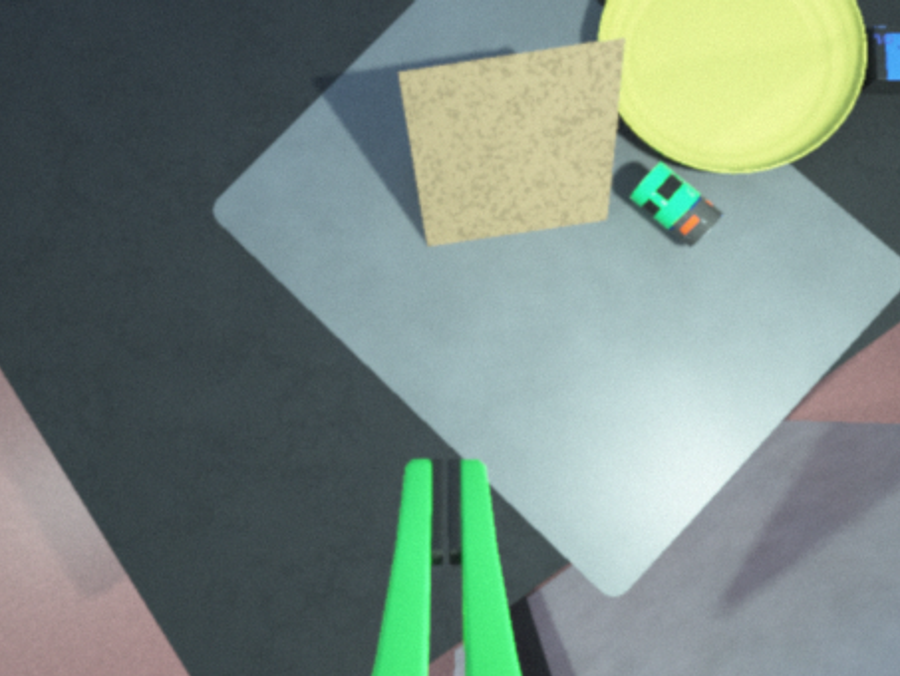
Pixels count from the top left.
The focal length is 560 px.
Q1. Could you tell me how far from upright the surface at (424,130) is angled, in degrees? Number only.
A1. 38

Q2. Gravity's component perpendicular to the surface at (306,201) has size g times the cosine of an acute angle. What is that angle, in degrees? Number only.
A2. 0

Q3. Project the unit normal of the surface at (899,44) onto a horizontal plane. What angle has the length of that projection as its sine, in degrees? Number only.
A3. 0

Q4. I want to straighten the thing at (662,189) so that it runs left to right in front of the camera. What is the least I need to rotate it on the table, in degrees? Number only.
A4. 42

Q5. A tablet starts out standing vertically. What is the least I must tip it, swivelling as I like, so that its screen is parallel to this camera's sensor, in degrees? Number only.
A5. 82

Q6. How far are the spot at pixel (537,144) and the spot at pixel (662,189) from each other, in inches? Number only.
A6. 4.0

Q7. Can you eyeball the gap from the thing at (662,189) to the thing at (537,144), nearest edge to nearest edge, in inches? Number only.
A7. 0.7

